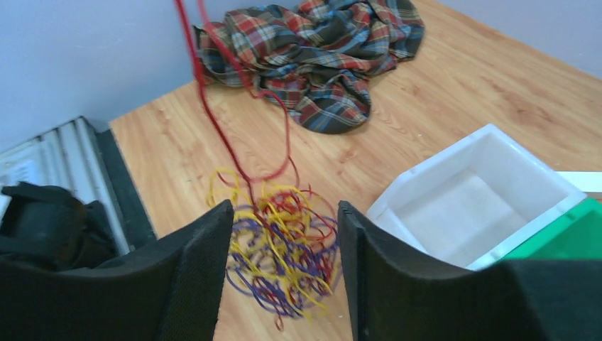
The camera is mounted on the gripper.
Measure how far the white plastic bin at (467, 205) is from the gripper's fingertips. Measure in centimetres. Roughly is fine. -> 33
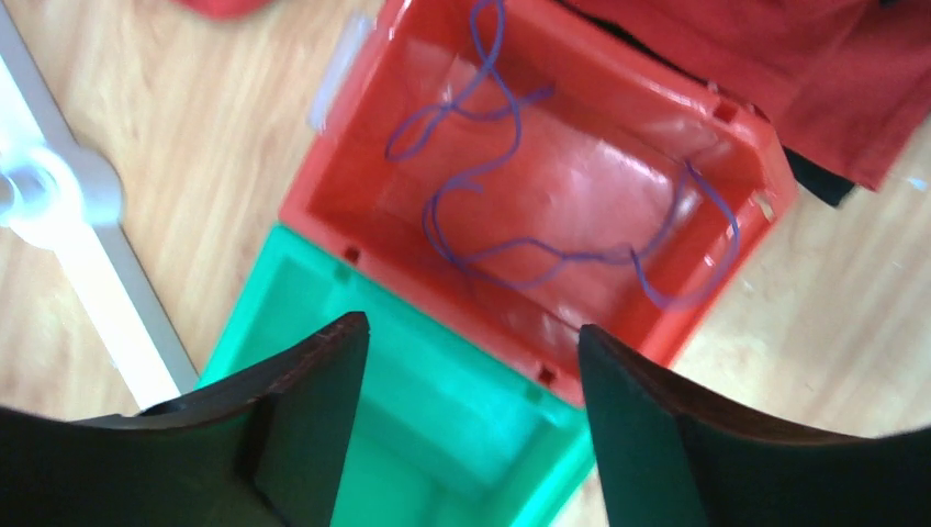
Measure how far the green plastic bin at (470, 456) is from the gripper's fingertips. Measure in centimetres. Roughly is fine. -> 16
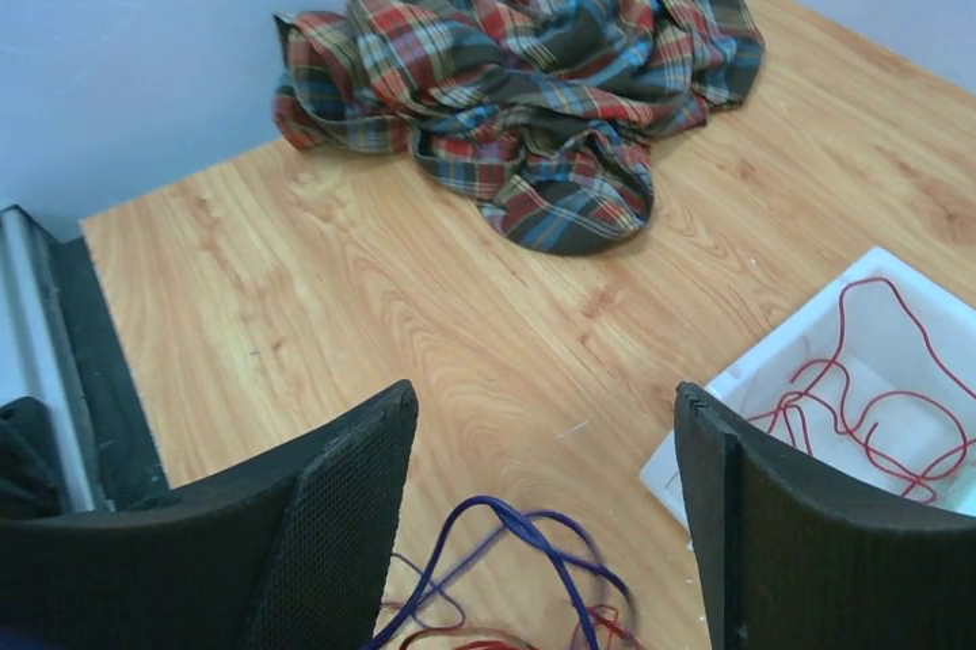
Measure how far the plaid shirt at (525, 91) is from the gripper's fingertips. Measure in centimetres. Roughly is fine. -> 34
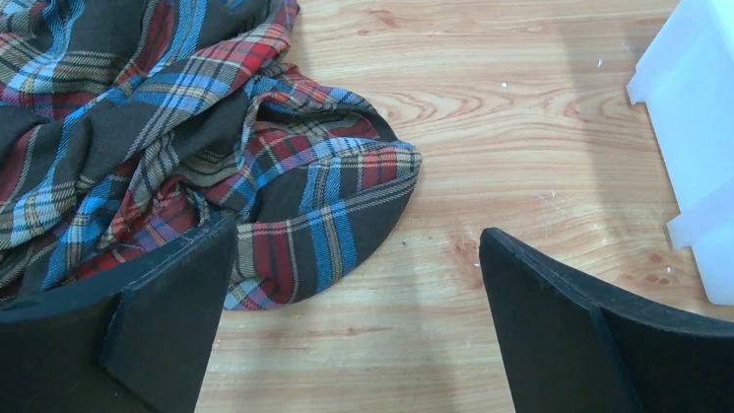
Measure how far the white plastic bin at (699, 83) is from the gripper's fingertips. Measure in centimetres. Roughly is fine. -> 18
